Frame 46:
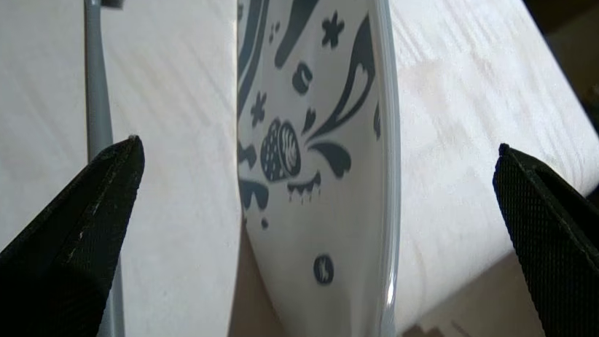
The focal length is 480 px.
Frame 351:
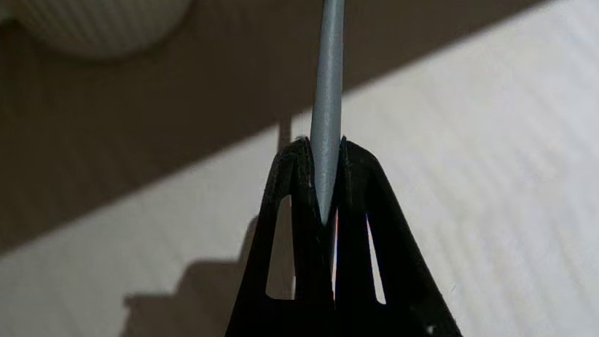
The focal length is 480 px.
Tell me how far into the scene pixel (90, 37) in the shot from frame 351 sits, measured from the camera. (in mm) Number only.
203
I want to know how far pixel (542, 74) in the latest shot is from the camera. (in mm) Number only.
240
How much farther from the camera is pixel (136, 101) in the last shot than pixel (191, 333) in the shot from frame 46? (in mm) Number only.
44
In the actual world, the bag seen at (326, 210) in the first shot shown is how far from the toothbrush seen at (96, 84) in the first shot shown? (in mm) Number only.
108
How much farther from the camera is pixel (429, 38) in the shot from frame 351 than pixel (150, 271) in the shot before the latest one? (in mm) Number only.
64
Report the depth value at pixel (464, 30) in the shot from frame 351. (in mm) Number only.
243
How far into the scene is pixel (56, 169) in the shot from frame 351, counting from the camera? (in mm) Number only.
210
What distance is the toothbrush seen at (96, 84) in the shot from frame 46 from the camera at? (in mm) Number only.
190
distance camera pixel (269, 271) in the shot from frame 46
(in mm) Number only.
188
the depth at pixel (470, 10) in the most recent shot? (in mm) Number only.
247
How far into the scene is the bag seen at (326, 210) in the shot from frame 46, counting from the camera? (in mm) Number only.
158
